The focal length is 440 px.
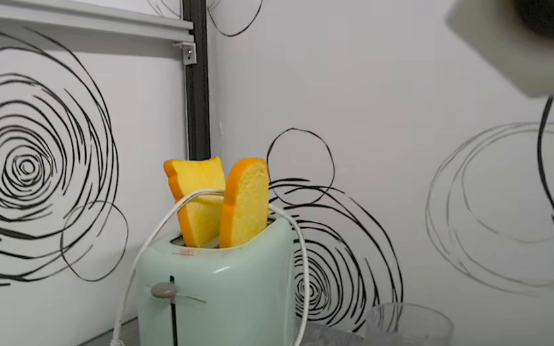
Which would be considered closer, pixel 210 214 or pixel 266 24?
pixel 210 214

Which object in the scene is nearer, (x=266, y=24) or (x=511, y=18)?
(x=511, y=18)

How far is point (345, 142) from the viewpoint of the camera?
0.674 m

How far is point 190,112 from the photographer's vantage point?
2.590ft

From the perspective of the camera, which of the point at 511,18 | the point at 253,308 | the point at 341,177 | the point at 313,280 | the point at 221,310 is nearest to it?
the point at 511,18

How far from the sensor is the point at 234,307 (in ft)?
1.346

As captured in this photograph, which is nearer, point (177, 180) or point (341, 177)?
point (177, 180)

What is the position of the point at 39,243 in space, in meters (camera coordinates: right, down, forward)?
(-0.332, 0.092, 0.570)

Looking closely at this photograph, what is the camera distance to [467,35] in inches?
4.15

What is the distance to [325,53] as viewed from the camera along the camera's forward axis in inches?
26.68

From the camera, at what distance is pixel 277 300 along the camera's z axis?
1.609ft

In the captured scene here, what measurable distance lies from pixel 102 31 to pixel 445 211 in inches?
20.08

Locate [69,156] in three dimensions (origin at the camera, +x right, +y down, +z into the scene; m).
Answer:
(-0.301, -0.021, 0.608)

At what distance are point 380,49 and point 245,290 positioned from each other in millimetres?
372

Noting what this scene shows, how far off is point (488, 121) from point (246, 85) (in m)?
0.362

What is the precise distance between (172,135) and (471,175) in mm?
470

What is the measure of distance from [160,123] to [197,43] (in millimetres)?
142

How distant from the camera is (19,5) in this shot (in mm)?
506

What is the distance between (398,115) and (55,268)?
515 millimetres

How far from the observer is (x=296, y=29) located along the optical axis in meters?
0.698

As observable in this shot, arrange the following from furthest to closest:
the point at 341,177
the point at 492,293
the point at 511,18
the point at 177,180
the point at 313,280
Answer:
the point at 313,280
the point at 341,177
the point at 492,293
the point at 177,180
the point at 511,18

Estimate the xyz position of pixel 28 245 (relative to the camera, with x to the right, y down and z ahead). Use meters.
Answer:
(-0.339, 0.092, 0.556)

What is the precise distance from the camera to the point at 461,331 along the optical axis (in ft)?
2.006
